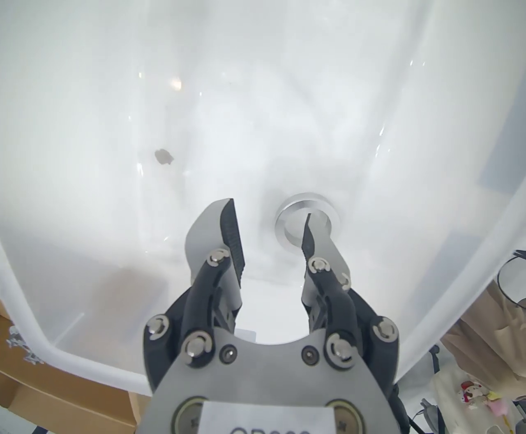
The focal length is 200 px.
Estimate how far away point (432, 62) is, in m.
0.108
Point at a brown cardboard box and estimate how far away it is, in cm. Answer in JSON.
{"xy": [92, 410], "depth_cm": 23.0}
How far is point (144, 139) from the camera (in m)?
0.138
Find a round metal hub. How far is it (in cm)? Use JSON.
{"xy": [291, 216], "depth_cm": 15.7}
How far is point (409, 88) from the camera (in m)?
0.115
